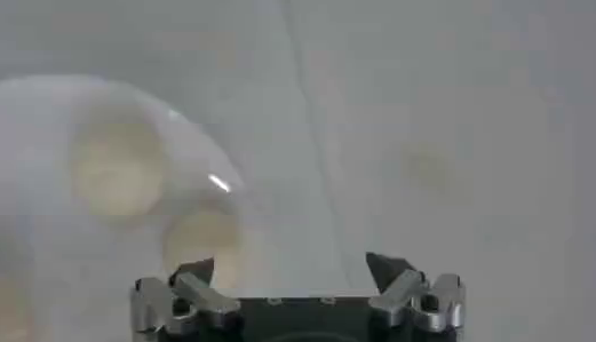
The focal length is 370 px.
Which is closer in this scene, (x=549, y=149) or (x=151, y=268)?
(x=151, y=268)

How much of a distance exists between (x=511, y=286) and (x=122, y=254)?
415 mm

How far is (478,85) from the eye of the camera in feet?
1.46

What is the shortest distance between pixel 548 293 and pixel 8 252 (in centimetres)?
52.0

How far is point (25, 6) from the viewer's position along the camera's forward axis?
32.2 centimetres

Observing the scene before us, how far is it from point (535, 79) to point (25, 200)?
1.710 feet

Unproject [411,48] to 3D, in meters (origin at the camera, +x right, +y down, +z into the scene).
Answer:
(0.135, -0.146, 0.456)

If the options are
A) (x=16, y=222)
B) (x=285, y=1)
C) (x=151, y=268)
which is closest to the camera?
(x=16, y=222)

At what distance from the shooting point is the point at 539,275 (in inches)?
16.78

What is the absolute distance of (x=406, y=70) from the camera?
462 millimetres

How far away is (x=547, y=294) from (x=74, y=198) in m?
0.49

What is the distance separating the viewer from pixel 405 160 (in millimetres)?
478

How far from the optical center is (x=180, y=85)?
42.6cm

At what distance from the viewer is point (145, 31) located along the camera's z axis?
1.355ft

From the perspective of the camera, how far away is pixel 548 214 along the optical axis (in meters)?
0.43

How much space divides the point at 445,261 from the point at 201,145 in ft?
1.06

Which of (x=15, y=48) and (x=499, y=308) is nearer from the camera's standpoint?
(x=15, y=48)

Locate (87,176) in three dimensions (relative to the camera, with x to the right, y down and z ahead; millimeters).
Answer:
(-182, 5, 311)

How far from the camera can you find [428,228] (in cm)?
47.3

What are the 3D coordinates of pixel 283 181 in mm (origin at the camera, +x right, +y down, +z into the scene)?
(-21, 14, 498)

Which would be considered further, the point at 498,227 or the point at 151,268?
the point at 498,227

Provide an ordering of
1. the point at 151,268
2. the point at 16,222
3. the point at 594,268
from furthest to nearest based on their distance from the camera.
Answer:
the point at 594,268 → the point at 151,268 → the point at 16,222

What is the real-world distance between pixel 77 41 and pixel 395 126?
36.8 cm
